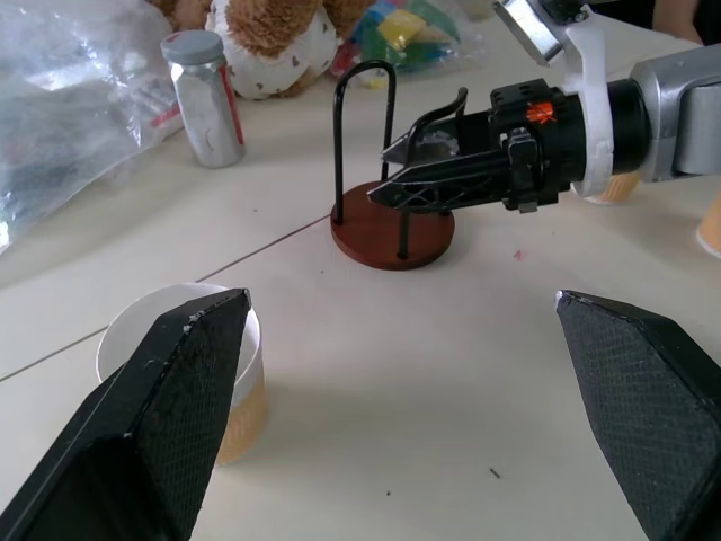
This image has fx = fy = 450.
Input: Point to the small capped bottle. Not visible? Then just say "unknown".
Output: 204,99
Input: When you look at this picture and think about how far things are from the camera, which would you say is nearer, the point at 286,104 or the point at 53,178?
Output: the point at 53,178
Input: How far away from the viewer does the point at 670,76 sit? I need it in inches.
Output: roughly 8.1 in
